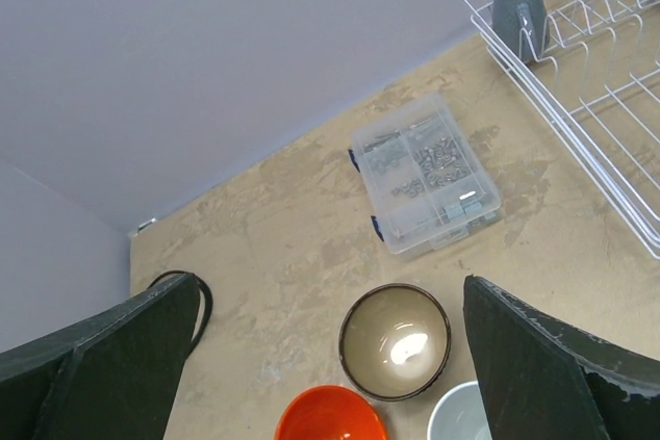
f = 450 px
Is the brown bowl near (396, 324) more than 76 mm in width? Yes.
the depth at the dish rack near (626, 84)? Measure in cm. 52.7 cm.
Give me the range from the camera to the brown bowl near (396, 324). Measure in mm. 475 mm.
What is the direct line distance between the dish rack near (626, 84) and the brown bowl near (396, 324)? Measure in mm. 390 mm.
